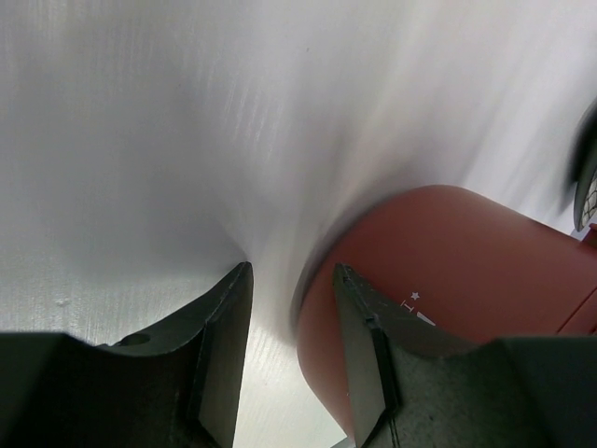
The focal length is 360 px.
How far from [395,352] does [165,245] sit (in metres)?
0.08

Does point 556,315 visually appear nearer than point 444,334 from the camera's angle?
No

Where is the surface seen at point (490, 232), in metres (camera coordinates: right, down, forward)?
(0.080, 0.002, 0.151)

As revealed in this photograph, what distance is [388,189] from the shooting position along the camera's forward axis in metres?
0.18

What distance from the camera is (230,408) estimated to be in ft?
0.35

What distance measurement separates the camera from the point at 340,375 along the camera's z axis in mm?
157

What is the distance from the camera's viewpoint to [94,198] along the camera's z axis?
98mm

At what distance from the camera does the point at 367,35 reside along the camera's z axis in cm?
12.7

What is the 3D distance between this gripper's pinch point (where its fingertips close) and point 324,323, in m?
0.03

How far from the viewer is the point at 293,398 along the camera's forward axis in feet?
0.79

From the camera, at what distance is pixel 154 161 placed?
10.3 cm

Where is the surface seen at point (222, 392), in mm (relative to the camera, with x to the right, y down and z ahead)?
(-21, 44, 96)

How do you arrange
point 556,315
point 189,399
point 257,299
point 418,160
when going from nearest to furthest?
point 189,399 → point 556,315 → point 257,299 → point 418,160

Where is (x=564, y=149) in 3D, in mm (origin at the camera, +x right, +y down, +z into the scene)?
(245, -72, 333)

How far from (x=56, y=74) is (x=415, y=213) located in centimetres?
14.0

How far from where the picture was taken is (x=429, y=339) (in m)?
0.08

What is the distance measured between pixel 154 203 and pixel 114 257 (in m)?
0.02

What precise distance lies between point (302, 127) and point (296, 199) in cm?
3.0

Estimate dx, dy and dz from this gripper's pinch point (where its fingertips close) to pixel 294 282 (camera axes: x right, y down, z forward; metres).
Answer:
(-0.001, 0.007, 0.025)

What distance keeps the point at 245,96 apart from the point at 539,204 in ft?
1.22

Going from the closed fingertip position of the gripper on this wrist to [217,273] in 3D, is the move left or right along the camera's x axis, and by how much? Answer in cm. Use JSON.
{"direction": "left", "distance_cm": 3.0}

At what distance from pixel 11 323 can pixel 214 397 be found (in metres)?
0.06

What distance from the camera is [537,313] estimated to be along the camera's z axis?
0.402 feet

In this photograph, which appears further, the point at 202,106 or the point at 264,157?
the point at 264,157

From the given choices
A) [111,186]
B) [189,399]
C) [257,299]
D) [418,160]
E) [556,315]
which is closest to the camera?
[189,399]

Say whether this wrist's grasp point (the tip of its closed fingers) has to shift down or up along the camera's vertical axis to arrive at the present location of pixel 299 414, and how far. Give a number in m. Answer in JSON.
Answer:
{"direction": "down", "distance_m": 0.116}

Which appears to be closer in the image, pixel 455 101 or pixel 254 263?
pixel 254 263
